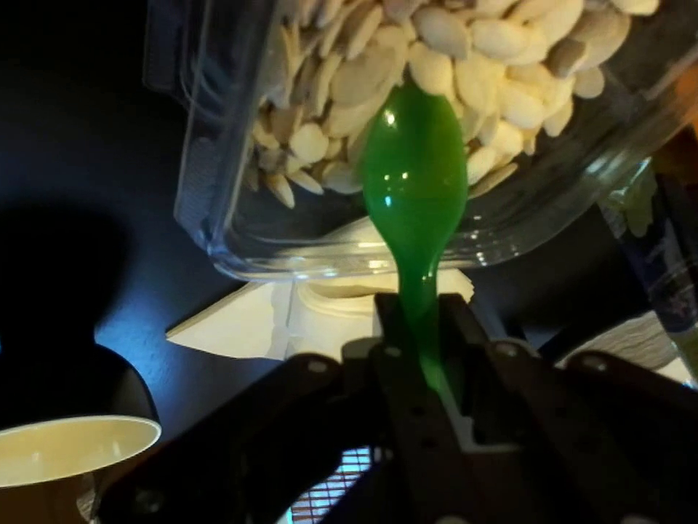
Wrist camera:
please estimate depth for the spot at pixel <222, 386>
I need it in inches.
Roughly 18.8 inches from the viewpoint.
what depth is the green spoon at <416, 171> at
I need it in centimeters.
15.2 centimeters.
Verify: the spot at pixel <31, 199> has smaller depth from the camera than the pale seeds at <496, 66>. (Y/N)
N
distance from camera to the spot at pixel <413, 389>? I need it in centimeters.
Estimated at 10.4 centimeters.
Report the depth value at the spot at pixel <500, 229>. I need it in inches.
Depth: 7.8 inches.
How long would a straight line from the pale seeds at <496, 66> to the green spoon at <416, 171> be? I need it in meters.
It comes to 0.038 meters.
